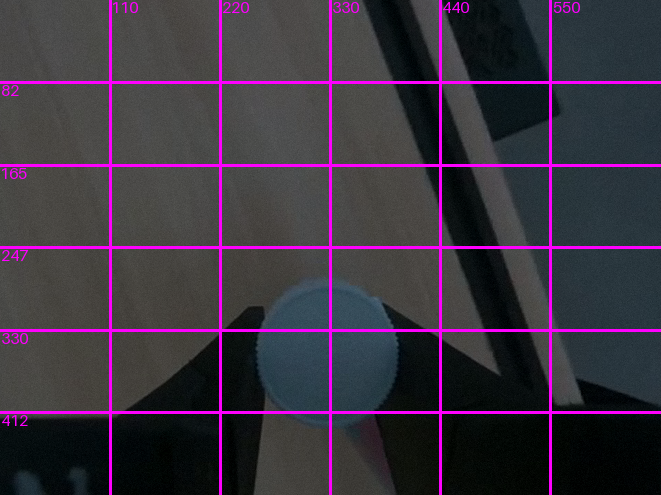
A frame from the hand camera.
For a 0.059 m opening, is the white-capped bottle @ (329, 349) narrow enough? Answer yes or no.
yes
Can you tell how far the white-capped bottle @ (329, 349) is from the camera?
0.083 m
